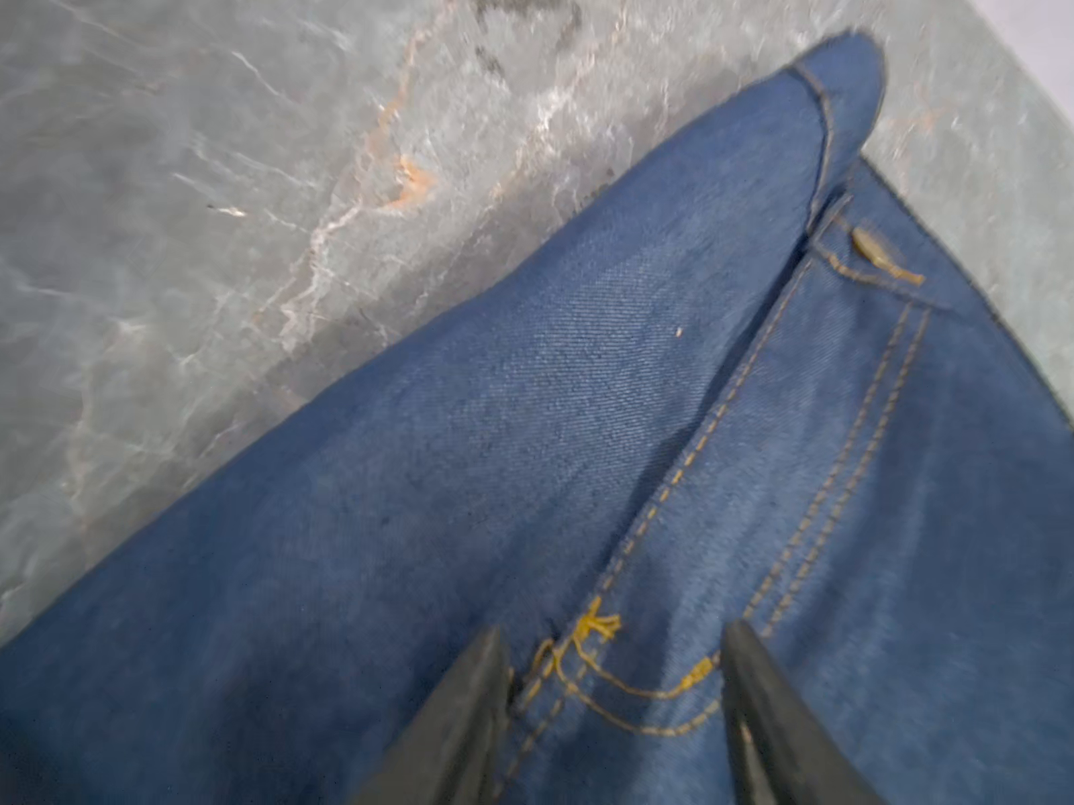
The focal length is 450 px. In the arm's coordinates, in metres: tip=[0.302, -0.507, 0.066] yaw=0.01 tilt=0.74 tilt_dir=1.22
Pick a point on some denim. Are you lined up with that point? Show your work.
Denim: at (510, 418)
Where the gripper would land if lowered straight down: (565, 626)
Gap right in the image ~ -0.017 m
Gap up in the image ~ 0.050 m
Image right, in the arm's axes = (cos(yaw), sin(yaw)) = (cos(0.01), sin(0.01)) = (1.000, 0.010)
Image up, in the arm's axes = (-sin(yaw), cos(yaw)) = (-0.010, 1.000)
Move = gap right * image right + gap up * image up = -0.017 * (1.000, 0.010) + 0.050 * (-0.010, 1.000) = (-0.018, 0.050) m
Goal = tip + move = (0.302, -0.507) + (-0.018, 0.050) = (0.284, -0.457) m
Length of the move = sqrt((-0.018)**2 + 0.050**2) = 0.053 m
Lined up (within 0.02 m)? 0.053 >= 0.02, so no
